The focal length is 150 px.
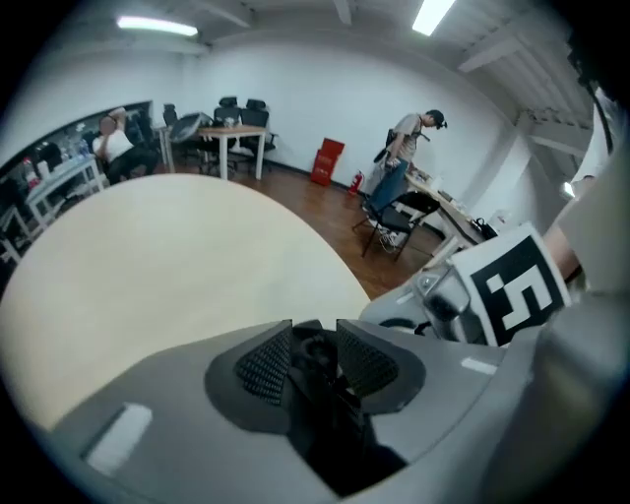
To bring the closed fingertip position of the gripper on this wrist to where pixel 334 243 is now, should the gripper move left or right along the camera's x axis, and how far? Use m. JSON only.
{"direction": "right", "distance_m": 0.186}

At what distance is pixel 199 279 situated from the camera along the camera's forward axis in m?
0.176

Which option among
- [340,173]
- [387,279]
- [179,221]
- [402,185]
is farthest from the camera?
[340,173]

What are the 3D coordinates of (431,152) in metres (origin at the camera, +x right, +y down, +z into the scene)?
(1.918, -1.591, 1.795)

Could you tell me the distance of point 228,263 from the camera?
0.208 meters

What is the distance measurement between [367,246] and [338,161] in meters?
1.834

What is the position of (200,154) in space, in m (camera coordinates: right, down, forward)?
(-2.264, -1.885, 2.207)

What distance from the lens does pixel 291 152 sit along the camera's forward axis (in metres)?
2.460

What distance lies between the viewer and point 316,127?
209.7 cm

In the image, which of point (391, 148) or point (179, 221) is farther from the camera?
point (391, 148)

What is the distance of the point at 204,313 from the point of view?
0.150 m

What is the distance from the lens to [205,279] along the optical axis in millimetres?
179

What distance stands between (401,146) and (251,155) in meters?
2.700

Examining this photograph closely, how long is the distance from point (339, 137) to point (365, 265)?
2.173 meters

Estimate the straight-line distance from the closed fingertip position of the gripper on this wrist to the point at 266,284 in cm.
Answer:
12.5

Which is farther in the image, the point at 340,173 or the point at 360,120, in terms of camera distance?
the point at 340,173

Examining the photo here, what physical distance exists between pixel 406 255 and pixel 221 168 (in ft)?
7.565

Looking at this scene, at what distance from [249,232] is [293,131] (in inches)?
111.82

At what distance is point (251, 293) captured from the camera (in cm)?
19.0

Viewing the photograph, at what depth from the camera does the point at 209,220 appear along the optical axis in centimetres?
25.0

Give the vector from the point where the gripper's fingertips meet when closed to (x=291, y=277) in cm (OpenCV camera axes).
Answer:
(-4.4, -0.9, 11.9)

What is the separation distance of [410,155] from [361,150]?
3.261ft

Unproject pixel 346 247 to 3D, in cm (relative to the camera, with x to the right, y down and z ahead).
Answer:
(31.3, -1.3, 145.6)

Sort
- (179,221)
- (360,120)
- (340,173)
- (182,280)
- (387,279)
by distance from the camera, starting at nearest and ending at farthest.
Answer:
(182,280) < (179,221) < (387,279) < (360,120) < (340,173)

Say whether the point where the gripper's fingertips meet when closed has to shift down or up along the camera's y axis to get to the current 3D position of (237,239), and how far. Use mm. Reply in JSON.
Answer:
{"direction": "up", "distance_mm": 69}

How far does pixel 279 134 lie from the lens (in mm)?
2282

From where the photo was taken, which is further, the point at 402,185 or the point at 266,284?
the point at 402,185
